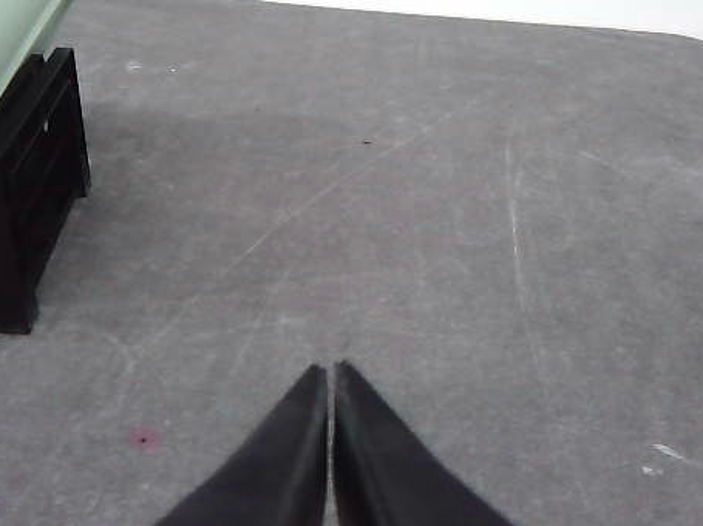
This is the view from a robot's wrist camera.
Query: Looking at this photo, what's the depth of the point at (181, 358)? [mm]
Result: 283
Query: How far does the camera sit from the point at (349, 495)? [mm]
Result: 101
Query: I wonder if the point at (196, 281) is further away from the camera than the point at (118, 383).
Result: yes
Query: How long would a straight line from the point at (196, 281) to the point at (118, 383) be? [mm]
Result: 67
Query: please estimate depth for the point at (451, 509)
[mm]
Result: 80
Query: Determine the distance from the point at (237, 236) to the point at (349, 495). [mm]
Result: 262
